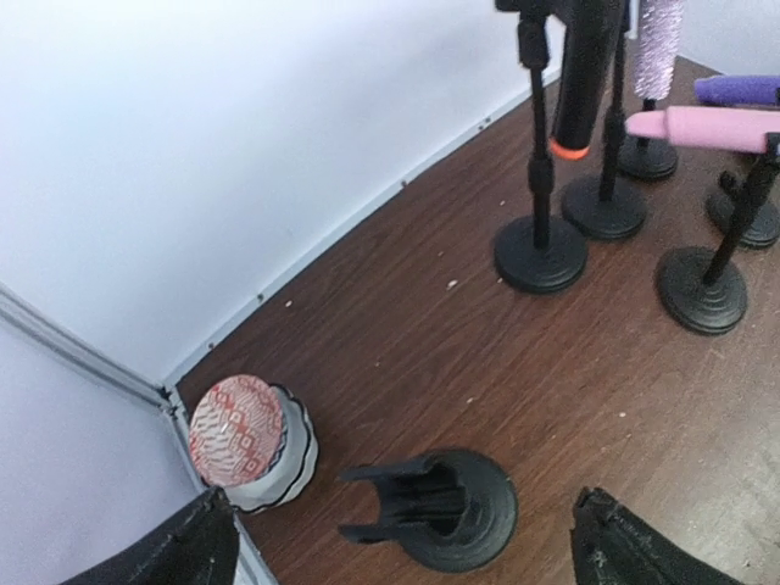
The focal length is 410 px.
left/right distance from the fingertips to the black stand @ (540, 250)
In inches, please.

Right by 6.0 inches.

how far ahead of the gripper tips is the black stand @ (540, 250) along its axis
In inches, please.

14.4 inches.

